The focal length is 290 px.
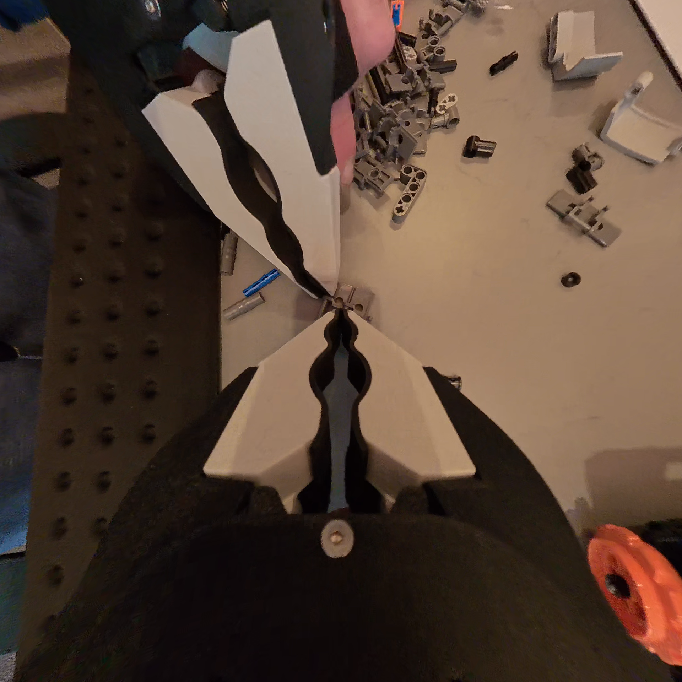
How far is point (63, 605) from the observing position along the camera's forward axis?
0.444 feet

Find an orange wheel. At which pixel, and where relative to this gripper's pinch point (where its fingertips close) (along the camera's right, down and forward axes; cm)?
[638,590], offset (10.5, 10.3, -5.1)

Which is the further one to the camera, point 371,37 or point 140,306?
point 140,306

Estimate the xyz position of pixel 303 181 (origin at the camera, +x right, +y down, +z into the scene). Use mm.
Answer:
(-14, -60, 107)

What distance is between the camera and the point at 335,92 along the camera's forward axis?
9.7cm

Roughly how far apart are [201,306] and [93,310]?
0.059m

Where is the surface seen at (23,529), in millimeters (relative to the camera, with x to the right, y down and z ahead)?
(-253, 150, 228)

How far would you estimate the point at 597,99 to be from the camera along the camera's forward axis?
165mm

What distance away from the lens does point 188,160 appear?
0.115 m

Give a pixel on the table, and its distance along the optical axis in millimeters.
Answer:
(461,332), 155 millimeters

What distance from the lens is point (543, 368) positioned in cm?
14.7

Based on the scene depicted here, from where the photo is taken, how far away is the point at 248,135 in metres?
0.100

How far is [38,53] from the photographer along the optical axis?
1290mm

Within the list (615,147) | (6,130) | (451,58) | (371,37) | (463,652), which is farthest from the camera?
(6,130)

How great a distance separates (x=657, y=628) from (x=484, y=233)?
0.173 meters

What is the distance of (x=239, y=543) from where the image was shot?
49 millimetres

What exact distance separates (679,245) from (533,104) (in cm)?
11.1

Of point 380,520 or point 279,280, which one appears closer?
point 380,520

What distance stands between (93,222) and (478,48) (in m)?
0.257
